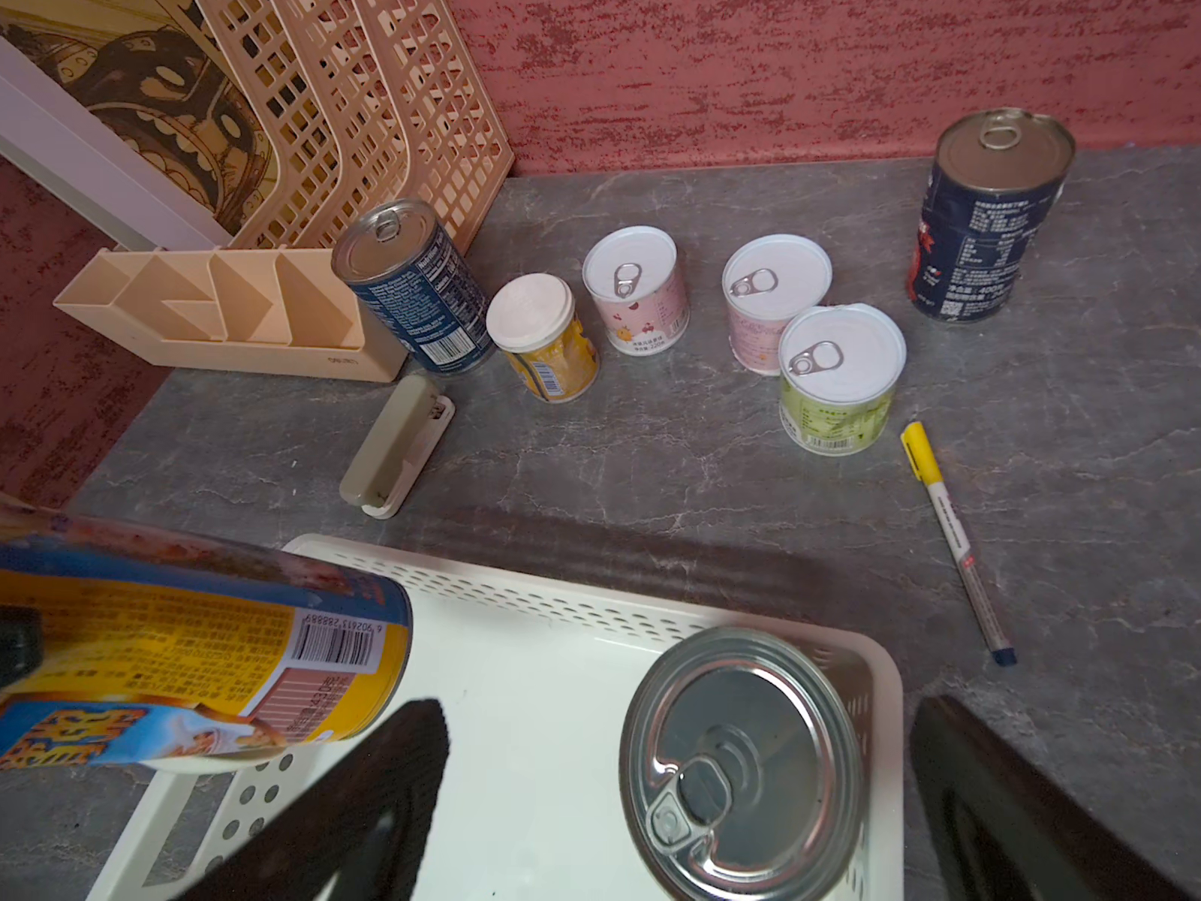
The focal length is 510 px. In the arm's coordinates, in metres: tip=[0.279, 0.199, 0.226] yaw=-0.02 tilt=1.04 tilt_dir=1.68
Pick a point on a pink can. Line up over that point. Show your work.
Pink can: pixel (774, 305)
Spot straight below the gripper: (737, 757)
Gap right in the picture ≈ 0.036 m
Gap up in the picture ≈ 0.251 m
Picture right, in the arm's axes = (cos(yaw), sin(yaw)) = (cos(-0.02), sin(-0.02)) = (1.000, -0.020)
Picture up, in the arm's axes = (-sin(yaw), cos(yaw)) = (0.020, 1.000)
Move = gap right × picture right + gap up × picture up = 0.036 × (1.000, -0.020) + 0.251 × (0.020, 1.000) = (0.041, 0.250) m
Goal = tip + move = (0.279, 0.199) + (0.041, 0.250) = (0.320, 0.449) m
Length of the move = √(0.041² + 0.250²) = 0.253 m
Lined up before the move (within 0.02 m)? 0.253 ≥ 0.02, so no
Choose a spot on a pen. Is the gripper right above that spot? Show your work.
Pen: pixel (958, 537)
Spot straight below the gripper: (737, 757)
Gap right in the picture ≈ 0.125 m
Gap up in the picture ≈ 0.108 m
Picture right, in the arm's axes = (cos(yaw), sin(yaw)) = (cos(-0.02), sin(-0.02)) = (1.000, -0.020)
Picture up, in the arm's axes = (-sin(yaw), cos(yaw)) = (0.020, 1.000)
Move = gap right × picture right + gap up × picture up = 0.125 × (1.000, -0.020) + 0.108 × (0.020, 1.000) = (0.127, 0.105) m
Goal = tip + move = (0.279, 0.199) + (0.127, 0.105) = (0.406, 0.304) m
Length of the move = √(0.127² + 0.105²) = 0.165 m
Lined up (within 0.02 m)? 0.165 ≥ 0.02, so no
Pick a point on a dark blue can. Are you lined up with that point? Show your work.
Dark blue can: pixel (411, 287)
Spot straight below the gripper: (737, 757)
Gap right in the picture ≈ -0.227 m
Gap up in the picture ≈ 0.283 m
Picture right, in the arm's axes = (cos(yaw), sin(yaw)) = (cos(-0.02), sin(-0.02)) = (1.000, -0.020)
Picture up, in the arm's axes = (-sin(yaw), cos(yaw)) = (0.020, 1.000)
Move = gap right × picture right + gap up × picture up = -0.227 × (1.000, -0.020) + 0.283 × (0.020, 1.000) = (-0.221, 0.288) m
Goal = tip + move = (0.279, 0.199) + (-0.221, 0.288) = (0.058, 0.487) m
Length of the move = √((-0.221)² + 0.288²) = 0.363 m
Lined up (within 0.02 m)? 0.363 ≥ 0.02, so no
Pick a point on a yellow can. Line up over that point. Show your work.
Yellow can: pixel (543, 335)
Spot straight below the gripper: (737, 757)
Gap right in the picture ≈ -0.126 m
Gap up in the picture ≈ 0.243 m
Picture right, in the arm's axes = (cos(yaw), sin(yaw)) = (cos(-0.02), sin(-0.02)) = (1.000, -0.020)
Picture up, in the arm's axes = (-sin(yaw), cos(yaw)) = (0.020, 1.000)
Move = gap right × picture right + gap up × picture up = -0.126 × (1.000, -0.020) + 0.243 × (0.020, 1.000) = (-0.121, 0.246) m
Goal = tip + move = (0.279, 0.199) + (-0.121, 0.246) = (0.158, 0.445) m
Length of the move = √((-0.121)² + 0.246²) = 0.274 m
Lined up before the move (within 0.02 m)? 0.274 ≥ 0.02, so no
